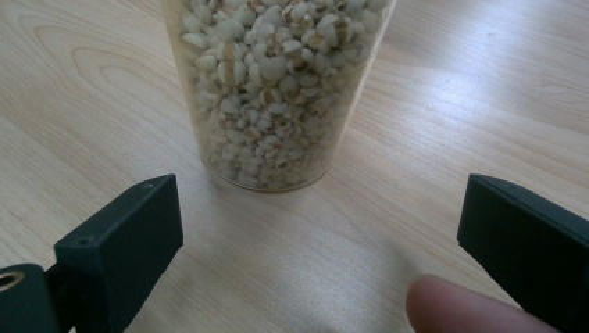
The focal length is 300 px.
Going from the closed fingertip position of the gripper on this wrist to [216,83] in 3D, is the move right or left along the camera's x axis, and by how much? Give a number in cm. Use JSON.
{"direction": "left", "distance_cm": 3.6}

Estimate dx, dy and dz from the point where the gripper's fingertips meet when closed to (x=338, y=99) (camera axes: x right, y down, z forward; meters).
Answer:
(0.008, -0.032, 0.000)

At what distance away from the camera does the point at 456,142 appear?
0.182m

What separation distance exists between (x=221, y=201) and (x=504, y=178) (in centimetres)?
15.6

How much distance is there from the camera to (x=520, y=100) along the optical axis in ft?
0.687

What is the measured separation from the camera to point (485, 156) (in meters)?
0.177

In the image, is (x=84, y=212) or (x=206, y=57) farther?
(x=84, y=212)

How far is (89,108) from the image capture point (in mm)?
170

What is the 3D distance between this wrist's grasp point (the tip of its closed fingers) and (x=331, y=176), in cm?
4.9

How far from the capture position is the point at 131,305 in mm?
67

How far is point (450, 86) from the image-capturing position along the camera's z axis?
210mm

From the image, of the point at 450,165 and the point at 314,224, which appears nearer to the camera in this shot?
the point at 314,224

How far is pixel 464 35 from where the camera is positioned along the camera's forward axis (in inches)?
9.96

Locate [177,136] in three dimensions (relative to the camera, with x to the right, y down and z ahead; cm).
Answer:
(-6.4, -1.6, 16.6)

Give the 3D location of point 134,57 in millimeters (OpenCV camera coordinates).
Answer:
(-106, -72, 198)

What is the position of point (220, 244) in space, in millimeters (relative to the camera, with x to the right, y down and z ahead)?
(-33, 35, 134)

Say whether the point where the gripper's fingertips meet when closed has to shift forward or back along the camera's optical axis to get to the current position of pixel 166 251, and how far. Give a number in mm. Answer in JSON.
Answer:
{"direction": "back", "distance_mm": 30}

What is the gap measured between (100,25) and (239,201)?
0.571 feet

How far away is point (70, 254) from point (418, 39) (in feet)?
0.859

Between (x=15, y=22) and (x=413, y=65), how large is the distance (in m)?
0.275

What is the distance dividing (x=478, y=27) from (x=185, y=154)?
270 millimetres

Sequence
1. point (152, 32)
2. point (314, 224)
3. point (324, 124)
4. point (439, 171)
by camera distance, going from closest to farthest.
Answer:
point (324, 124) → point (314, 224) → point (439, 171) → point (152, 32)

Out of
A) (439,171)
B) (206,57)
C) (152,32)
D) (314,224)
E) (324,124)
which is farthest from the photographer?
(152,32)

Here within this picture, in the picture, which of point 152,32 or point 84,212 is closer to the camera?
point 84,212

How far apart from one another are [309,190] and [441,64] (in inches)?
6.01

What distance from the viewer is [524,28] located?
27.0cm

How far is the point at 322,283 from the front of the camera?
12.9 centimetres
